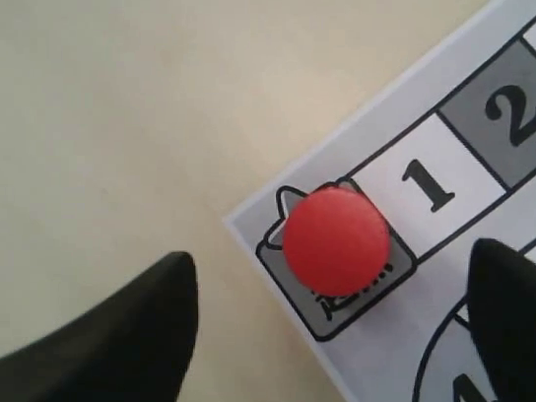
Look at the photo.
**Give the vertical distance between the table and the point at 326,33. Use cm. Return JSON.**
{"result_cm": 0.0}

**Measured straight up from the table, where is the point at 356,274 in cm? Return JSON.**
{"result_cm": 5.6}

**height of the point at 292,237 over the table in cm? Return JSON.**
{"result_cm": 5.6}

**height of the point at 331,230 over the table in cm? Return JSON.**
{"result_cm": 5.6}

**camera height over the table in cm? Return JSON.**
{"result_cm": 20.7}

